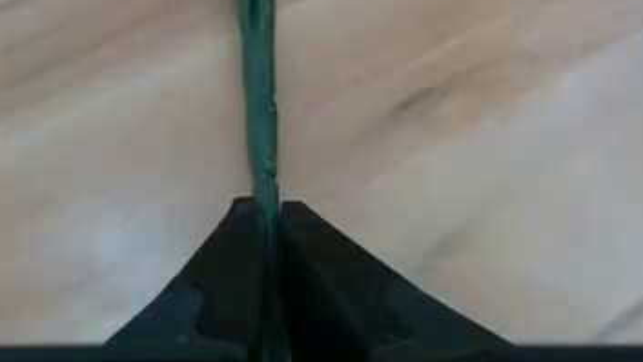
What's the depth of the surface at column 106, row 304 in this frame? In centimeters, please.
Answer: 9.5 centimetres
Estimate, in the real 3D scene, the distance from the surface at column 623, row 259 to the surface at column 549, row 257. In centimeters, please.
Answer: 1.3 centimetres
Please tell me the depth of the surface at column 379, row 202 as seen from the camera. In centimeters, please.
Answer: 10.7 centimetres
